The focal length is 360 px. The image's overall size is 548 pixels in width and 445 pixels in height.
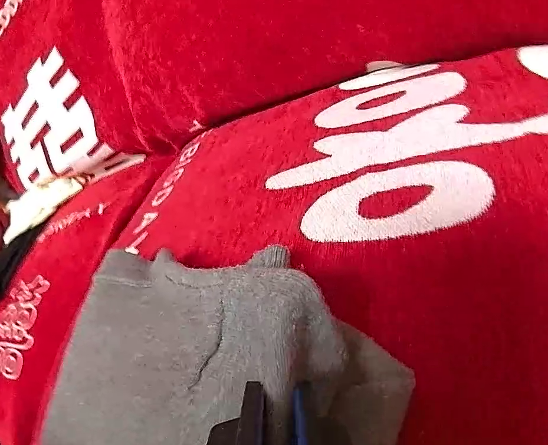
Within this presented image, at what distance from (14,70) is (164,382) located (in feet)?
2.295

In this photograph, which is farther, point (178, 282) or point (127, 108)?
point (127, 108)

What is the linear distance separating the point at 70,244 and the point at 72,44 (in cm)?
32.4

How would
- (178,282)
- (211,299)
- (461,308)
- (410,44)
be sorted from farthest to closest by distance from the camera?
(410,44)
(178,282)
(211,299)
(461,308)

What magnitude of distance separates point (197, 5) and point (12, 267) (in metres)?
0.620

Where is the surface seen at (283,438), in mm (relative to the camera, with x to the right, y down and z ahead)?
(3, 65, 97)

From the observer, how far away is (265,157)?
33.5 cm

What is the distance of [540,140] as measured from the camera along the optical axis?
184 millimetres

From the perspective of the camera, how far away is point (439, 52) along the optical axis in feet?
0.966

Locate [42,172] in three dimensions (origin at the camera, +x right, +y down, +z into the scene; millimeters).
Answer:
(-483, -132, 655)

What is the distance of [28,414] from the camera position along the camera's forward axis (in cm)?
33.7

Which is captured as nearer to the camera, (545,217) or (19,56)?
(545,217)

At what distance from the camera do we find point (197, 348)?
15.4 centimetres

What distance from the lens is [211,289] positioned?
0.176m

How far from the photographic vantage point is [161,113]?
1.539ft

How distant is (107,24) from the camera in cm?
42.2

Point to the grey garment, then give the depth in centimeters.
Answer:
(166, 349), 16.7 centimeters

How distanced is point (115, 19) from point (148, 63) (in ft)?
0.304
